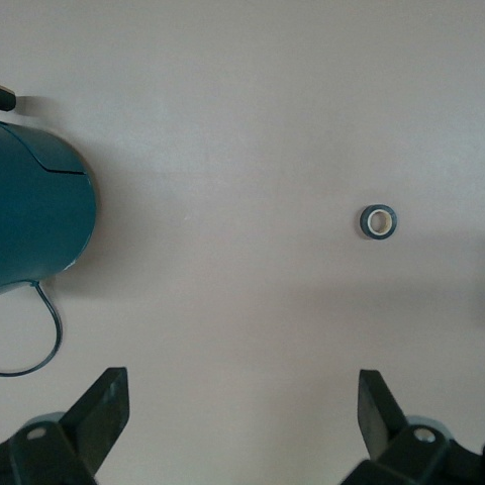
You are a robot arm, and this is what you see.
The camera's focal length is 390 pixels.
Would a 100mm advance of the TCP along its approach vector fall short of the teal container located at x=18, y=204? Yep
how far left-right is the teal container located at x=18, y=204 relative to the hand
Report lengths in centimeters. 25.4 left
